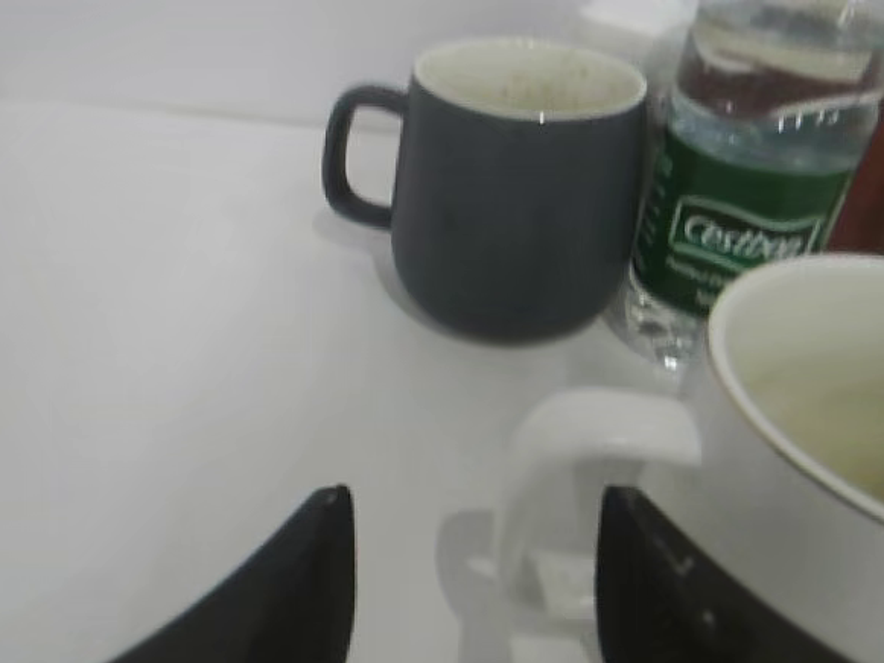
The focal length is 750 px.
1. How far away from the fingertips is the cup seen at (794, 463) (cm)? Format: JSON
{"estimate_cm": 5.1}
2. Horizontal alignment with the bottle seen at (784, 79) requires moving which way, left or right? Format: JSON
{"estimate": "right"}
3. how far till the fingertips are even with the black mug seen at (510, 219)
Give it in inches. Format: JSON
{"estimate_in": 5.3}
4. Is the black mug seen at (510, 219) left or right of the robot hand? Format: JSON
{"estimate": "right"}
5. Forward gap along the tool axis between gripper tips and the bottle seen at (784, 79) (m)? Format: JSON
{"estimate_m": 0.116}
